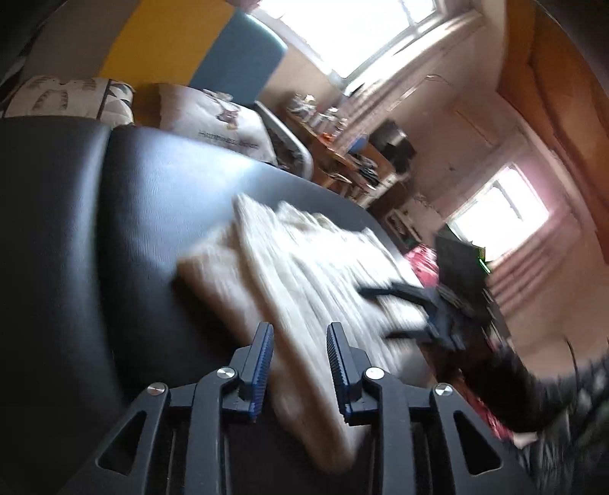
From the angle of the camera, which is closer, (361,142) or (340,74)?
(340,74)

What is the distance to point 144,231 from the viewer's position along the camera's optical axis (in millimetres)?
174

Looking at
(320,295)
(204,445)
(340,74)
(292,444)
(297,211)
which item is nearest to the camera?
(204,445)

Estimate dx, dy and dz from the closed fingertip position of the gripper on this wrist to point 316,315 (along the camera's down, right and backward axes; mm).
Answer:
(8, 14, -62)

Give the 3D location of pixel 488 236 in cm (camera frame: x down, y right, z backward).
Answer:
(-39.6, 254.7, -238.1)

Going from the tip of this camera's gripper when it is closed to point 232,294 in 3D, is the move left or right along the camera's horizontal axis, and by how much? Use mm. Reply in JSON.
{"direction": "left", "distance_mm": 47}

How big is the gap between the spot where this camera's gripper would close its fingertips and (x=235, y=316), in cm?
5.0

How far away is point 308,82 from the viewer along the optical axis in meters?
1.24

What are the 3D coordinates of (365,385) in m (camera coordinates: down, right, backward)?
(0.046, 0.025, -0.079)

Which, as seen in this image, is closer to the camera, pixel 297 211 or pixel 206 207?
pixel 206 207

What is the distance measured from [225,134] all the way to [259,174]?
460 mm

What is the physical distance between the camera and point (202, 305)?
177 mm

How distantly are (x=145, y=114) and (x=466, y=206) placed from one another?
3.31 meters

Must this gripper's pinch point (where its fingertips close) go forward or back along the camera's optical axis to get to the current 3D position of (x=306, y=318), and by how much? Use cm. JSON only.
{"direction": "forward", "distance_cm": 5.1}

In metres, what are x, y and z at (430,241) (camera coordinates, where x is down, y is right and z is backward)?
(-0.312, 1.675, -2.656)

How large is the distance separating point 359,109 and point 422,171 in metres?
1.60

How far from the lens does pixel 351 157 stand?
172.5cm

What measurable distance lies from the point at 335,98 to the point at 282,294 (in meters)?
1.90

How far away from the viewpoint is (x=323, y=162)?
4.857 ft

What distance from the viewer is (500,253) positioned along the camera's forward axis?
2.31 metres

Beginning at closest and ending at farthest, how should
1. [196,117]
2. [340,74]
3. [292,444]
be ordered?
[292,444]
[196,117]
[340,74]

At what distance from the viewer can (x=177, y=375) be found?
0.13 m

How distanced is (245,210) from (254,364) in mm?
169

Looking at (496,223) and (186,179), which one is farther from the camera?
(496,223)

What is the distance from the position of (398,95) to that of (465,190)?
5.620 ft

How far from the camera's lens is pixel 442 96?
1.94m

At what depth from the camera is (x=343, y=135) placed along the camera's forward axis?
1.62 m
